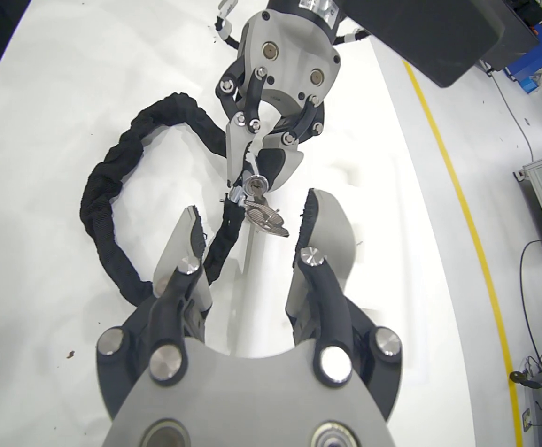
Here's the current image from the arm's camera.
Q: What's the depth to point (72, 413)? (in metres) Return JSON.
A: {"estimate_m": 0.171}
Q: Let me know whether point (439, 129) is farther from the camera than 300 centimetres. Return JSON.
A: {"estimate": false}
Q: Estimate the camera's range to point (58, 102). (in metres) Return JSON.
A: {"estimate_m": 0.219}
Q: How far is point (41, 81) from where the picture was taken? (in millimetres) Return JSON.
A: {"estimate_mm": 216}
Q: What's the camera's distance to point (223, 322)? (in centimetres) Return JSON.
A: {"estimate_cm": 22.7}
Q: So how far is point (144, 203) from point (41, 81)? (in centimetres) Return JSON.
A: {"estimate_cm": 19.2}
